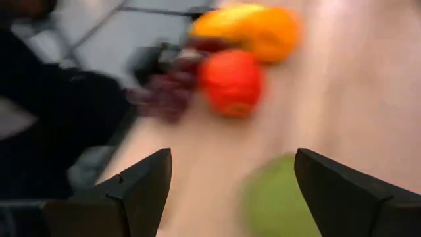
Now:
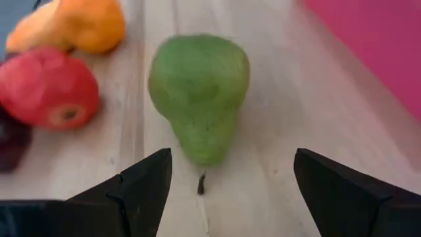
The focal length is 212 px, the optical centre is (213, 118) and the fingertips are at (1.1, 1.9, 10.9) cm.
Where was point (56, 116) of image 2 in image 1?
[230, 108]
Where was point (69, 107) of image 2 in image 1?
[240, 105]
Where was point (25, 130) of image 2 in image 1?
[189, 99]
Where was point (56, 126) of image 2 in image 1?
[224, 113]
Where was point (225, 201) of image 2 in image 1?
out of view
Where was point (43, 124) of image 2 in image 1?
[218, 108]
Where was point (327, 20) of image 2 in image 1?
out of view
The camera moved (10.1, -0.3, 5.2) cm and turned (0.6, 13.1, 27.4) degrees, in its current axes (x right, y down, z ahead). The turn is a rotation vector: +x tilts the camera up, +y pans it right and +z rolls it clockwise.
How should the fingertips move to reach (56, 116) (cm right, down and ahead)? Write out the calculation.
Same point in image 1: (230, 108)
Lens distortion: small
Without the rotation = (230, 108) rotated by (-0.6, -13.1, -27.4) degrees = (177, 115)
Parallax in x = 177 - 56 = 121 px
Pixels from centre = 177 - 213 = -36 px
Depth = (focal length · move right - pixels from centre · move ahead) / parallax = (212 · 10.1 - (-36) · 5.2) / 121 = (2141.2 - (-187.2)) / 121 = 2328.4 / 121 = 19.2 cm
Right of the camera = (x - centre x) · depth / focal length = (56 - 213) · 19.2 / 212 = -14.2 cm
Down from the camera = (y - centre y) · depth / focal length = (116 - 118) · 19.2 / 212 = -0.2 cm
From the fingertips = (right, down, depth) - fingertips = (-14.2, -0.2, 19.2) - (1.1, 1.9, 10.9) = (-15.3, -2.1, 8.3) cm
Is that point where the fingertips would close? no
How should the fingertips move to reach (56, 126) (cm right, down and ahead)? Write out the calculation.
Same point in image 1: (224, 113)
Lens distortion: small
Without the rotation = (224, 113) rotated by (-0.6, -13.1, -27.4) degrees = (174, 122)
Parallax in x = 174 - 56 = 118 px
Pixels from centre = 174 - 213 = -39 px
Depth = (focal length · move right - pixels from centre · move ahead) / parallax = (212 · 10.1 - (-39) · 5.2) / 118 = (2141.2 - (-202.8)) / 118 = 2344 / 118 = 19.9 cm
Right of the camera = (x - centre x) · depth / focal length = (56 - 213) · 19.9 / 212 = -14.7 cm
Down from the camera = (y - centre y) · depth / focal length = (126 - 118) · 19.9 / 212 = 0.8 cm
From the fingertips = (right, down, depth) - fingertips = (-14.7, 0.8, 19.9) - (1.1, 1.9, 10.9) = (-15.8, -1.1, 9.0) cm
Is that point where the fingertips would close? no
